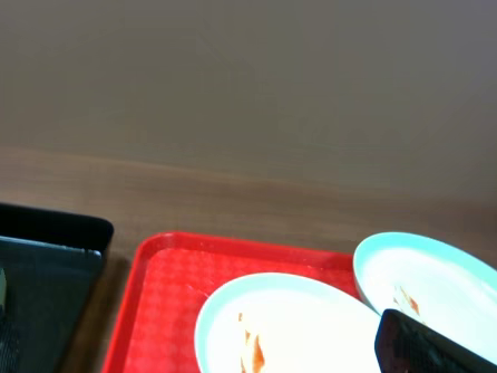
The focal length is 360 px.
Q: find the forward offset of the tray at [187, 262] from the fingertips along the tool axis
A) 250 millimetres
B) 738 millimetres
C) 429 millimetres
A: A
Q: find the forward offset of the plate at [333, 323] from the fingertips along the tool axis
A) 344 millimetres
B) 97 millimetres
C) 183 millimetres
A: C
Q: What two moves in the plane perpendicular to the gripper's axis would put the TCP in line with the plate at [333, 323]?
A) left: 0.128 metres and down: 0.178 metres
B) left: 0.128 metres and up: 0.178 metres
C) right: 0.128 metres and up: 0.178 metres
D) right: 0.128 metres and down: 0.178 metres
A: D
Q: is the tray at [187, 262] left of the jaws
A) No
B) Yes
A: B
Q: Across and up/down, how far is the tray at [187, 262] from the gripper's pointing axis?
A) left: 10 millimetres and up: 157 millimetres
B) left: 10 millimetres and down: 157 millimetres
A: B
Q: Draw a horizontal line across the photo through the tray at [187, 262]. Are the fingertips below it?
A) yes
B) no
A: A
